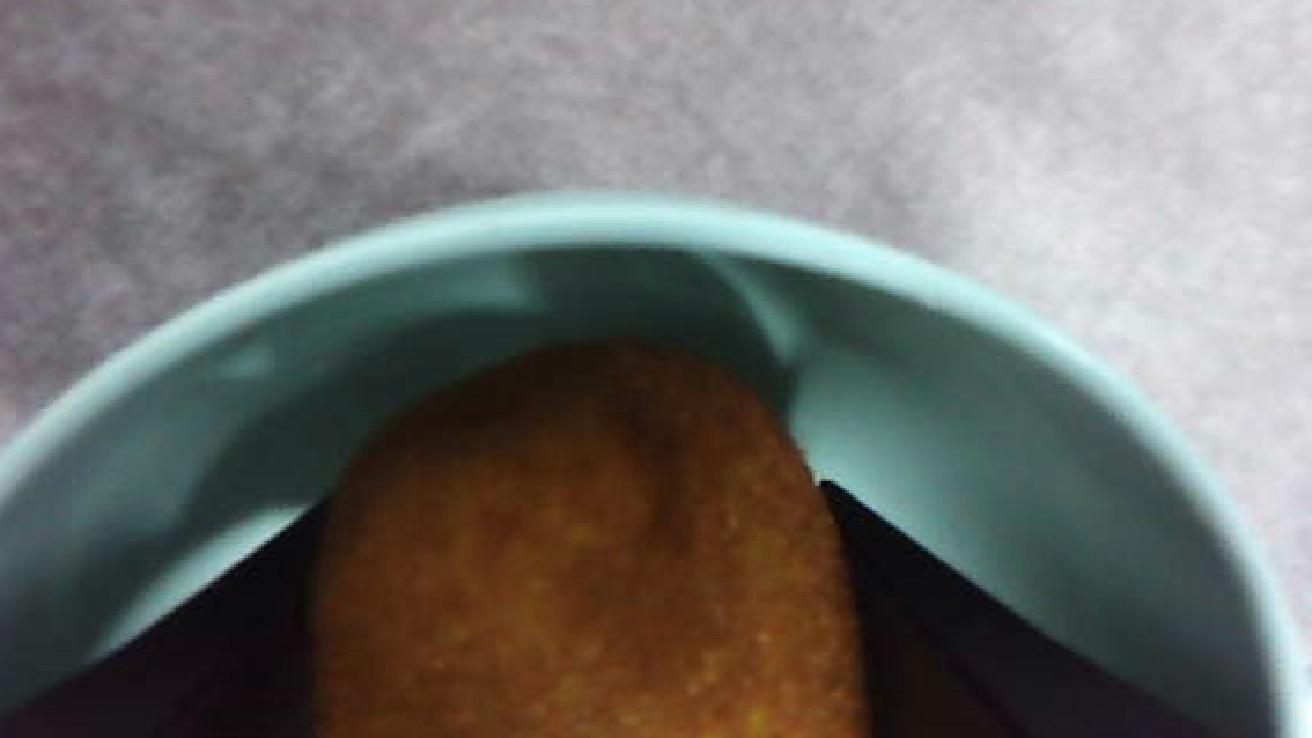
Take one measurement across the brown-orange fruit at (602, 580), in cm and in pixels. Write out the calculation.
True size: about 4.9 cm
Edge pixels: (315, 580), (848, 580)
Size in pixels = 848 - 315 = 533 px
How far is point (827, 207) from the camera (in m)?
0.130
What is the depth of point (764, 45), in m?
0.124
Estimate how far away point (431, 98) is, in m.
0.125
